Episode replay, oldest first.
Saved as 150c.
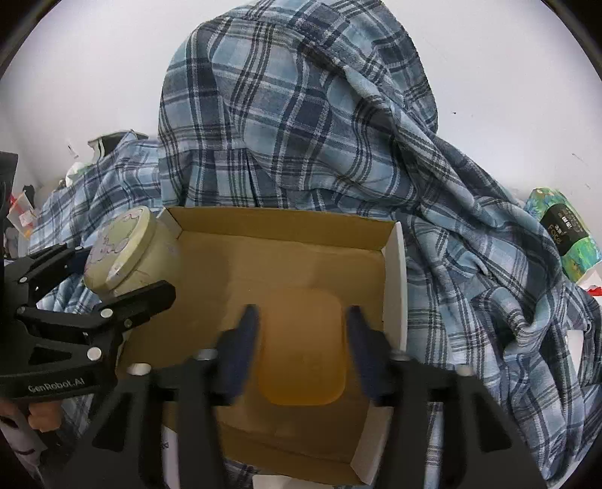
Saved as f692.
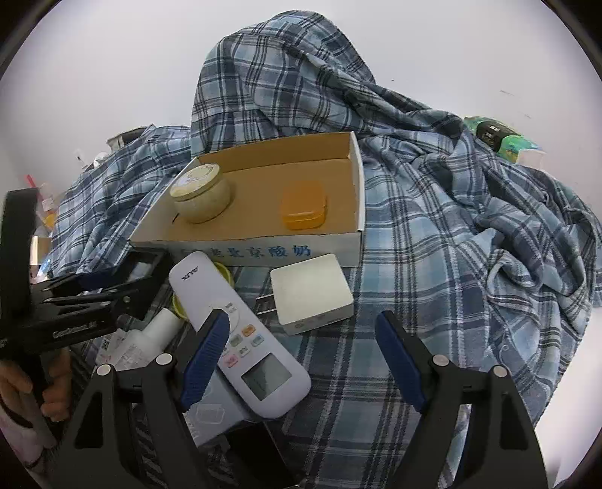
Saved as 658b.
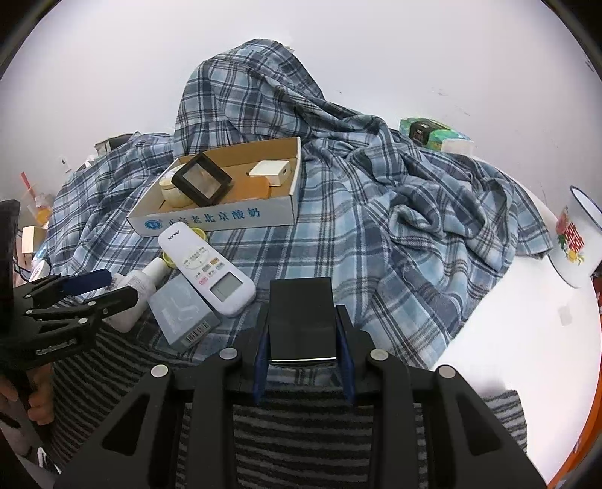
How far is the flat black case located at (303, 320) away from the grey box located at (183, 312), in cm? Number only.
12.3
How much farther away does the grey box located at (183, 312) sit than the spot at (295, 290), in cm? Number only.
6.2
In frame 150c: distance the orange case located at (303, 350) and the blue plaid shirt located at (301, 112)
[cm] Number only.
14.6
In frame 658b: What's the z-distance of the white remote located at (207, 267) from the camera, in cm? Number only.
20.2
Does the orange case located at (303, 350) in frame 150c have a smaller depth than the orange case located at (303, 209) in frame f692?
yes
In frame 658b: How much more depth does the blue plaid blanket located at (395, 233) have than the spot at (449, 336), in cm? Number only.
7.1
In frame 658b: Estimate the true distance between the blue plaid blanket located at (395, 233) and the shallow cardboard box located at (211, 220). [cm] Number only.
20.3
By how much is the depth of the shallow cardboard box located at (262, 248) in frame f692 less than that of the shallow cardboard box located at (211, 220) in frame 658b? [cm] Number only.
8.2
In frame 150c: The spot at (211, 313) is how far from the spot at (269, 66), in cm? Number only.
20.2
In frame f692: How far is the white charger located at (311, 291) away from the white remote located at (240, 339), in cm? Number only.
5.5
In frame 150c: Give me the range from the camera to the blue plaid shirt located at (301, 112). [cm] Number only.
14.0
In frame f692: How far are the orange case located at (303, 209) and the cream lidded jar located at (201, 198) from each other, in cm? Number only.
11.7
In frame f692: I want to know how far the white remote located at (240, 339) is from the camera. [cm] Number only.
13.3
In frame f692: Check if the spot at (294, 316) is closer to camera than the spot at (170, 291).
yes
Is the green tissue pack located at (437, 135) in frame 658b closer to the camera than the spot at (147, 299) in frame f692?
no
